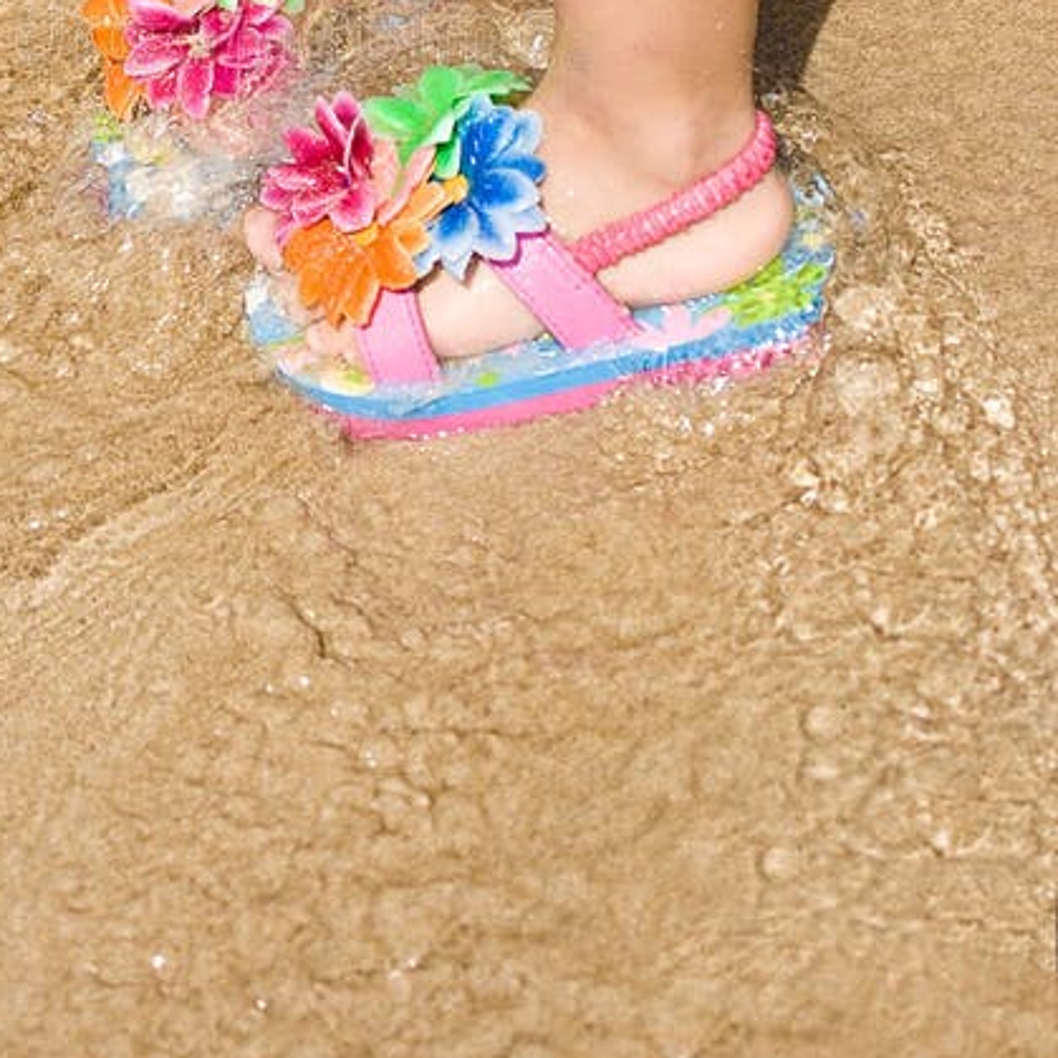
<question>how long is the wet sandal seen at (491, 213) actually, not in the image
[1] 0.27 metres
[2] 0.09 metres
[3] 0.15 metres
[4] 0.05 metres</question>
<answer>[3]</answer>
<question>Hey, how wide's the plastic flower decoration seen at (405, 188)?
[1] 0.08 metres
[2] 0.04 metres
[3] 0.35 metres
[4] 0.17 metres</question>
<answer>[1]</answer>
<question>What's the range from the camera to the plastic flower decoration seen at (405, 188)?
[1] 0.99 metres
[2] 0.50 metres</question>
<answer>[1]</answer>
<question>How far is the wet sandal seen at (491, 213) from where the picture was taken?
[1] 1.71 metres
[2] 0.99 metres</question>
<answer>[2]</answer>
